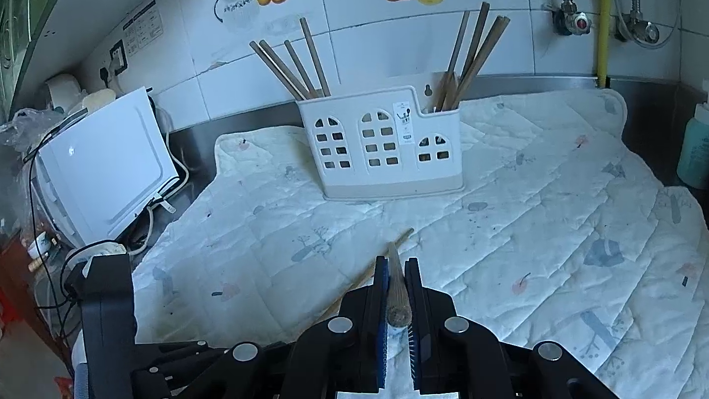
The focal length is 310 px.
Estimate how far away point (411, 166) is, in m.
0.371
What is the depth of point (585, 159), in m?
0.393
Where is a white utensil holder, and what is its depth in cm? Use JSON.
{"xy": [375, 144], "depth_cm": 36.1}
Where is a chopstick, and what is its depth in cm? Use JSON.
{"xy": [270, 64], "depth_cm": 31.1}
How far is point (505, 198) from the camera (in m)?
0.352
